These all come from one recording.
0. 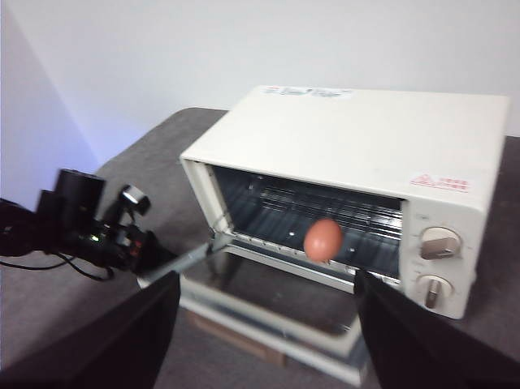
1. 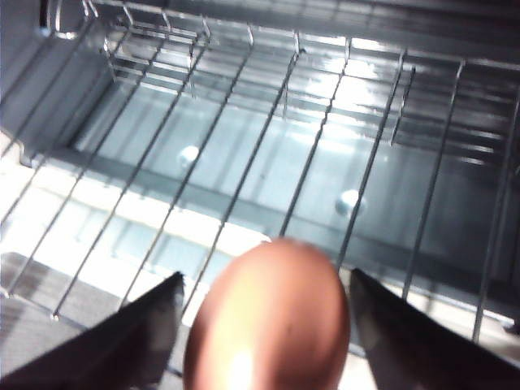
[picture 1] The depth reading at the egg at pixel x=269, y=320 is 0.10 meters.
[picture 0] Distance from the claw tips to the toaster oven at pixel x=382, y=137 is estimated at 0.34 meters.
